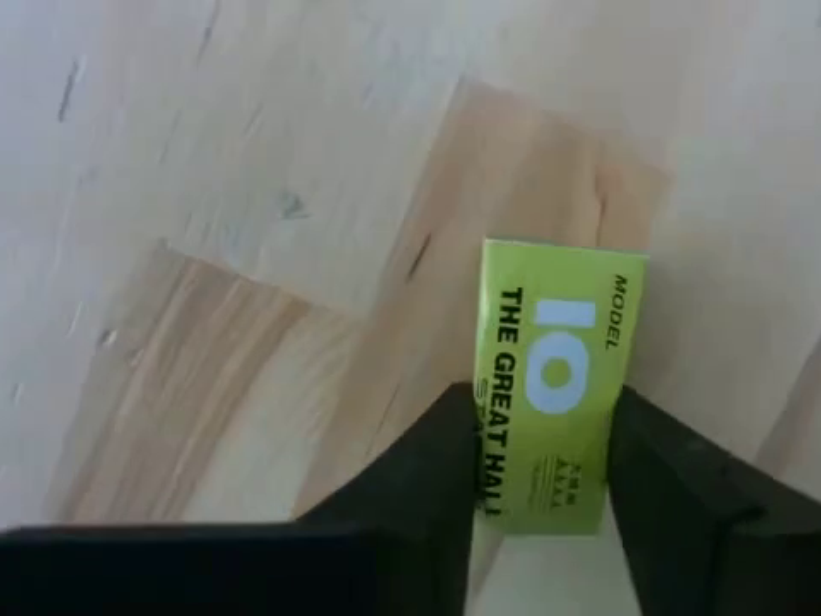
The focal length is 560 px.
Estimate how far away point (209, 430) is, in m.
0.113
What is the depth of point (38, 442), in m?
0.111
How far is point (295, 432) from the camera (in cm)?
11.5
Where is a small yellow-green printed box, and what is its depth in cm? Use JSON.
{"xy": [560, 293], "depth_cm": 8.9}
